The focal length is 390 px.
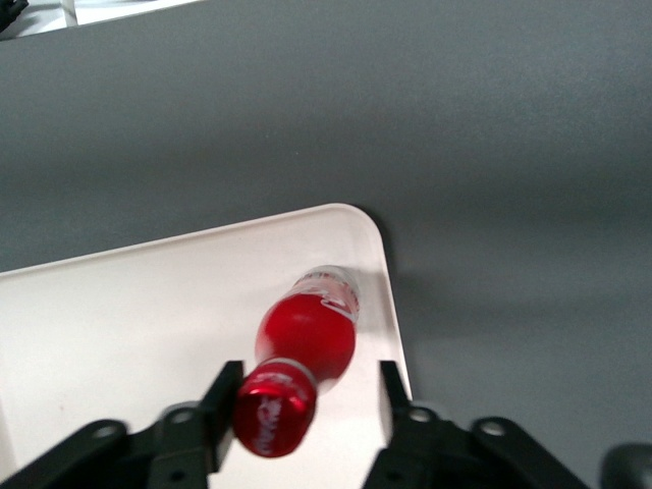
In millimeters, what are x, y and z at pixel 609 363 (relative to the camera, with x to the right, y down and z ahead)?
(210, 89, 293)

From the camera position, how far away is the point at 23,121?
0.323 m

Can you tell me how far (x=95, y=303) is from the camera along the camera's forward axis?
1.084 ft

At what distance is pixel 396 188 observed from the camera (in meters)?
0.298

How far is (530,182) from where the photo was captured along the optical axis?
0.944 feet

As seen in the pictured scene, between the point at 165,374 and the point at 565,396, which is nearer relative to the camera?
the point at 565,396

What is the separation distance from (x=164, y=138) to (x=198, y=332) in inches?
6.30

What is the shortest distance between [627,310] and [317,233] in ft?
0.780

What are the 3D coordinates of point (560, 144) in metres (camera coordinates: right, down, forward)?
(0.167, -0.073, 0.283)

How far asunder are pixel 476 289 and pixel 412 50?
0.185m

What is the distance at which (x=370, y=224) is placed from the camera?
0.972 ft

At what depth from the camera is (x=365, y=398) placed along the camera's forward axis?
31.3 cm

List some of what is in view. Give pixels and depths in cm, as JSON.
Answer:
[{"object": "coke bottle", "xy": [307, 336], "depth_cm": 16.7}, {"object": "tray", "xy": [122, 305], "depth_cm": 32.8}]

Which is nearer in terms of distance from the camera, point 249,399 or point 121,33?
point 249,399

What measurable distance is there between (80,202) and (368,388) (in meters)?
0.282

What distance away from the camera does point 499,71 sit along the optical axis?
283 mm

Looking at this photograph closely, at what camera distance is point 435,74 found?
288mm

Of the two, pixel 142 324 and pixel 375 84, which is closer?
pixel 375 84
